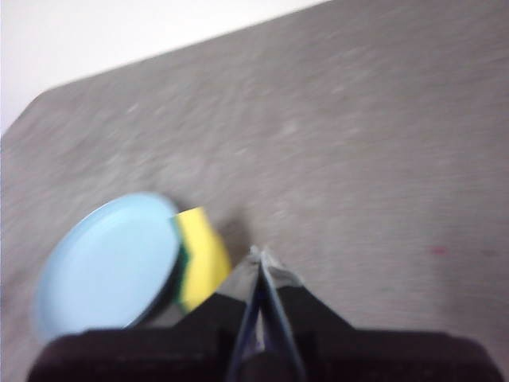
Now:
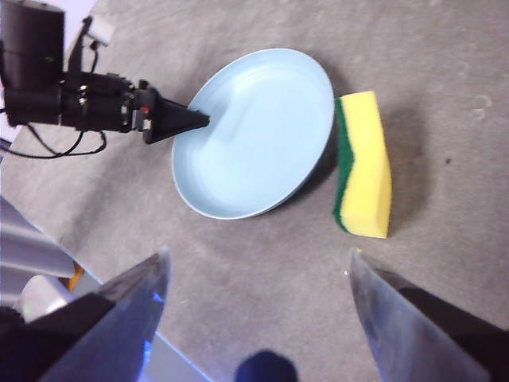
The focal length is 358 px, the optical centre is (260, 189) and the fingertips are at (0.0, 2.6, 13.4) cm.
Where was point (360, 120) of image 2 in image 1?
[191, 228]
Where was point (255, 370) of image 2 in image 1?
out of view
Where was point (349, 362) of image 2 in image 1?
out of view
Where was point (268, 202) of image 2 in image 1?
[129, 317]
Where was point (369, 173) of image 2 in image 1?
[203, 264]
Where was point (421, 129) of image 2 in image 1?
[244, 233]
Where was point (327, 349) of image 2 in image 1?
out of view
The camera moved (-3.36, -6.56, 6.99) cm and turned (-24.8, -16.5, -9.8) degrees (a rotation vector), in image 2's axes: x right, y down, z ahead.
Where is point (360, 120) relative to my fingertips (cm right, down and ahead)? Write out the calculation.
Match in image 1: (191, 228)
Lens distortion: small
With the camera's turn undone = (191, 228) rotated by (24.8, 16.5, 9.8) degrees = (303, 65)
Disparity in x = 303 - 360 = -57 px
Pixels from centre = 303 - 260 = 43 px
Depth = (focal length * move right - pixels from centre * move ahead) / disparity = (358 * (-3.36) - 43 * 6.99) / (-57) = (-1202.88 - 300.57) / (-57) = -1503.45 / (-57) = 26.4 cm
Right of the camera = (x - centre x) * depth / focal length = (360 - 260) * 26.4 / 358 = 7.4 cm
Down from the camera = (y - centre y) * depth / focal length = (120 - 189) * 26.4 / 358 = -5.1 cm
Offset = (right, down, depth) - fingertips = (7.4, -5.1, 26.4) - (0.0, 2.6, 13.4) = (7.4, -7.7, 13.0) cm
Between the fingers? no
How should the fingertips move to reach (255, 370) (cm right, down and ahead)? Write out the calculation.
Match in image 1: out of view, so can't triangulate
Estimated depth ≈ 17.7 cm
Right of the camera = (x - centre x) * depth / focal length = (255 - 260) * 17.7 / 358 = -0.2 cm
Down from the camera = (y - centre y) * depth / focal length = (370 - 189) * 17.7 / 358 = 8.9 cm
Offset = (right, down, depth) - fingertips = (-0.2, 8.9, 17.7) - (0.0, 2.6, 13.4) = (-0.2, 6.3, 4.3) cm
Between the fingers? no
